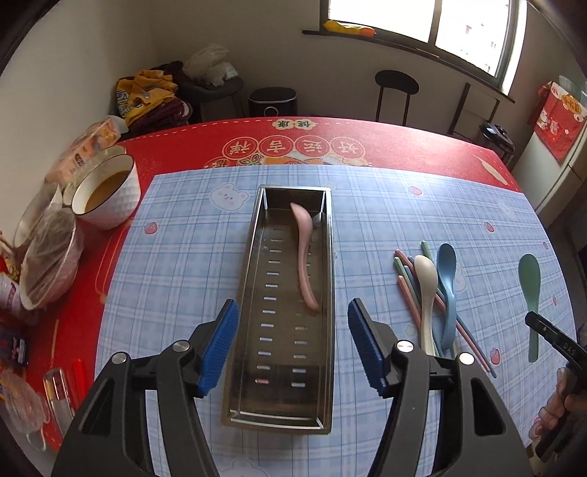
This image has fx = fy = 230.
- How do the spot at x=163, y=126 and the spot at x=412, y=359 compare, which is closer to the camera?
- The spot at x=412, y=359.
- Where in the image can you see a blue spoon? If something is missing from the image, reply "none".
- x=448, y=282
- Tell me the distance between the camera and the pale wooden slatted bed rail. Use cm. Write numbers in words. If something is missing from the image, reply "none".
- none
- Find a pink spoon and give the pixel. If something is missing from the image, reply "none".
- x=304, y=252
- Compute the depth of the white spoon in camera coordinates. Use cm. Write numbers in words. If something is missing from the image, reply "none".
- Twenty-four centimetres.
